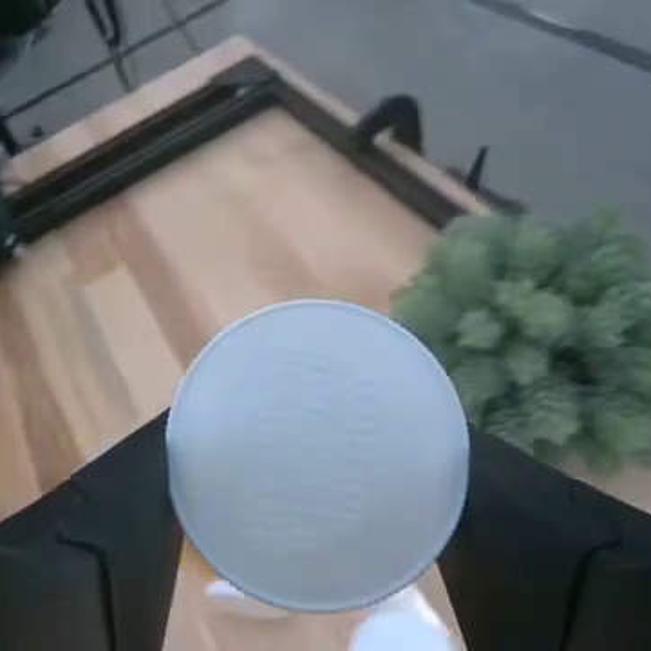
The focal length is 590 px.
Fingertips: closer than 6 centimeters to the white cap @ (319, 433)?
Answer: yes
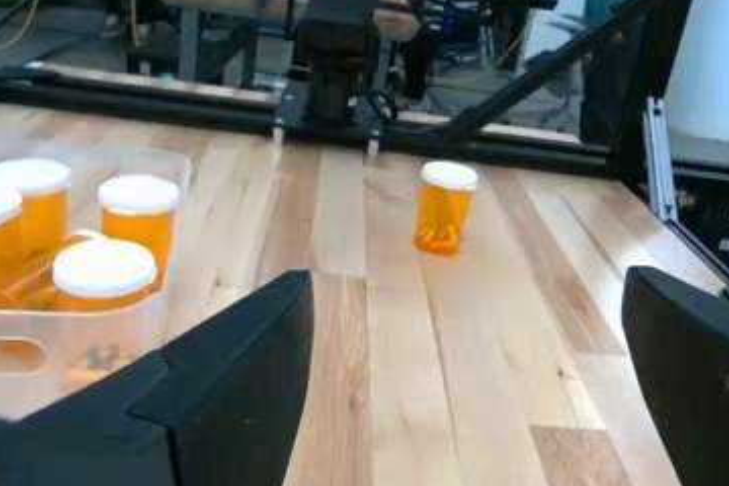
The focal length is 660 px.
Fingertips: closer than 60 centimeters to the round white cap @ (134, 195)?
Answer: yes
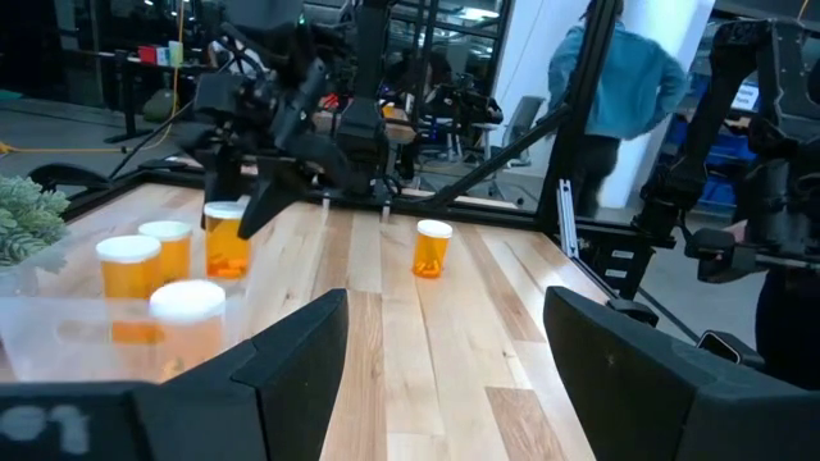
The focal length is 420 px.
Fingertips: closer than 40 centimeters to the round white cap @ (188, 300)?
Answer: yes
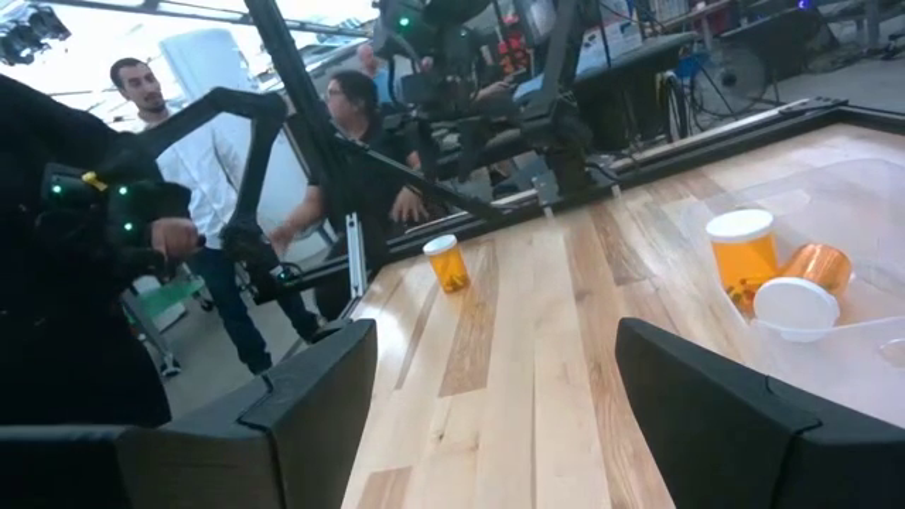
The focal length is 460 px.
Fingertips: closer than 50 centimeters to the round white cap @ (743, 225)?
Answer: yes
